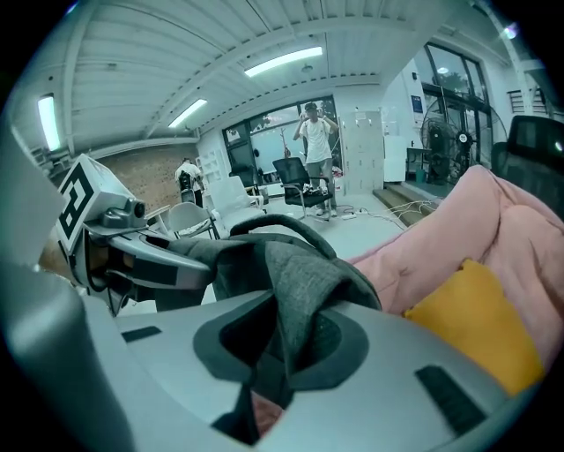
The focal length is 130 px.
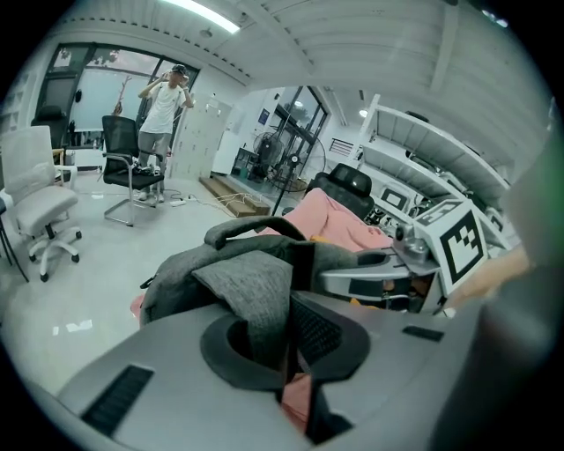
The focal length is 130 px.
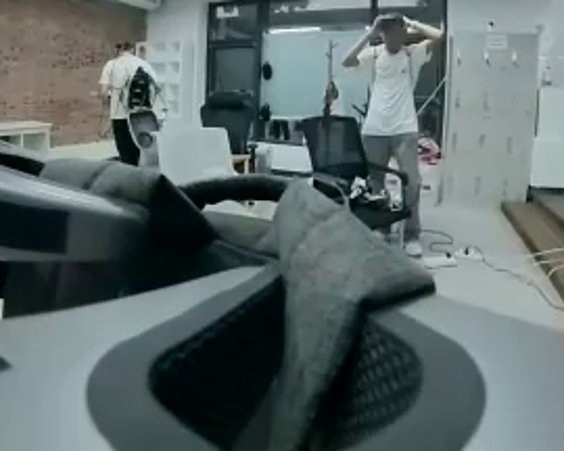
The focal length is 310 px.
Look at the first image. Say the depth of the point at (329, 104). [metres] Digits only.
2.75
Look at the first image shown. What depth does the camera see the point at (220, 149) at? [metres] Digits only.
3.79
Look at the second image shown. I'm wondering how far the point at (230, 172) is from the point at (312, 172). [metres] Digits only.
4.79
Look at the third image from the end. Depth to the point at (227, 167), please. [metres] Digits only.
4.15
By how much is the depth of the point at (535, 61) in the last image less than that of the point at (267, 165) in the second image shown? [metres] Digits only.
2.04
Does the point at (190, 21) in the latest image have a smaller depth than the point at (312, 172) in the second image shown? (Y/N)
Y
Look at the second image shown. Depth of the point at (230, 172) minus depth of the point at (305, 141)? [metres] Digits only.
-2.55
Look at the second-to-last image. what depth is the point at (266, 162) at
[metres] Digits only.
4.29
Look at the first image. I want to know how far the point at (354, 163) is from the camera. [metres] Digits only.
2.72
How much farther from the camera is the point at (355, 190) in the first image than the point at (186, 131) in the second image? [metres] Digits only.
0.92
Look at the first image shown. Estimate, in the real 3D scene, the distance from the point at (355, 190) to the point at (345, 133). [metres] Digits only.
1.36
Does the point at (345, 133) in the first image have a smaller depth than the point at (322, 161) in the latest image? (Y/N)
N
